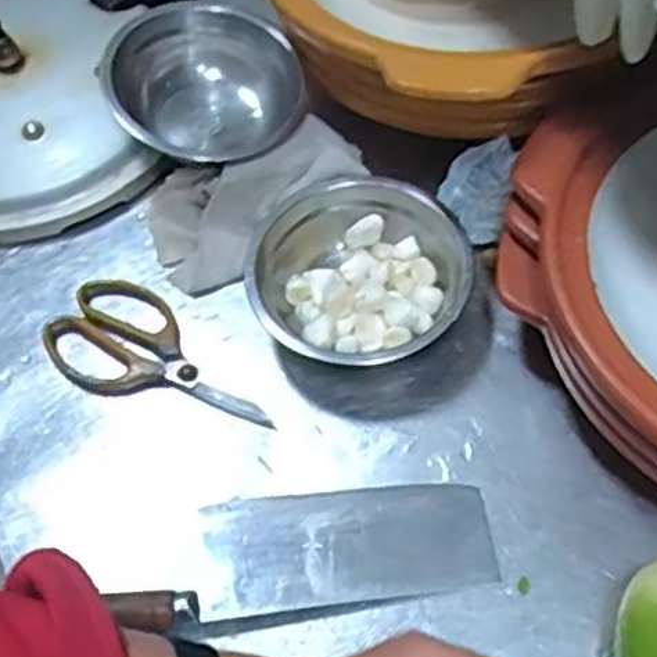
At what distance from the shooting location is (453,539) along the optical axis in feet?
1.97

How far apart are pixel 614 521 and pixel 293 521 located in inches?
9.06

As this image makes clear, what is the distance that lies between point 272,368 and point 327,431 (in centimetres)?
6.8

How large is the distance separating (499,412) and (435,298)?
0.11 meters

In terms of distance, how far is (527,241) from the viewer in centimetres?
62.6

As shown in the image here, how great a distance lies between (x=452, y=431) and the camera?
25.31 inches

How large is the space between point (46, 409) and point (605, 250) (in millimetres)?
441

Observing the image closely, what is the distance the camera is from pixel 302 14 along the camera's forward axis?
71.4cm

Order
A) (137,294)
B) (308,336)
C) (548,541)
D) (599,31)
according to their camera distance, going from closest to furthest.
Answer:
(599,31), (548,541), (308,336), (137,294)

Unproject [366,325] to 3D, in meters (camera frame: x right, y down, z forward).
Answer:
(0.030, -0.003, 0.682)

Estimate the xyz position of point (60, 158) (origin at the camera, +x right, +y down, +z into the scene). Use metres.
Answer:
(-0.237, -0.150, 0.777)

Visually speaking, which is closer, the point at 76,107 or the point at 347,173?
the point at 347,173

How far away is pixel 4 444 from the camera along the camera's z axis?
0.66 m

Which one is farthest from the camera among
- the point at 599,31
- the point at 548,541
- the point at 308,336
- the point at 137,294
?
the point at 137,294

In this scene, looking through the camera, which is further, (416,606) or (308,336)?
(308,336)

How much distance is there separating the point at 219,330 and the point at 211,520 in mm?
173

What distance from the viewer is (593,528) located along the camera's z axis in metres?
0.60

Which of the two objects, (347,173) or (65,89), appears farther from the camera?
(65,89)

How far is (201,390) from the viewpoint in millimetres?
670

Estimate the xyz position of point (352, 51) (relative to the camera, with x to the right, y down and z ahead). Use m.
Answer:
(0.019, -0.210, 0.659)

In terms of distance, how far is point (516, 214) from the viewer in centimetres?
64.5

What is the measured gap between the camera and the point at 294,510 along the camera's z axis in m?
0.61

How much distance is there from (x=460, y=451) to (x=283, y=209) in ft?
0.79
